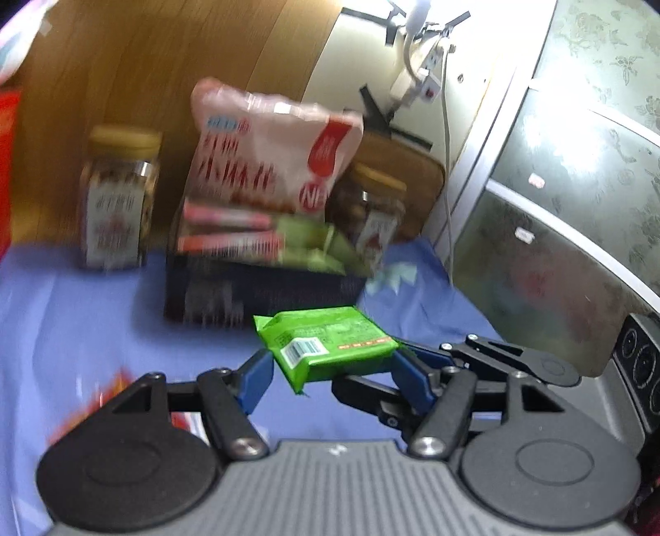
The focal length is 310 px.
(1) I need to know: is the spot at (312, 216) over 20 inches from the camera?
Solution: no
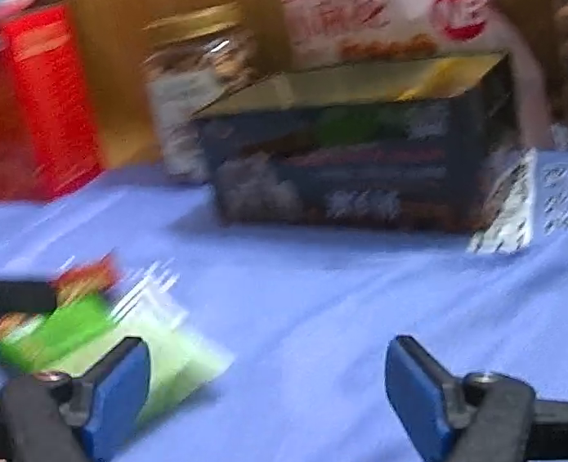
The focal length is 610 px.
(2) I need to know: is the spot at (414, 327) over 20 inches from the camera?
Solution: no
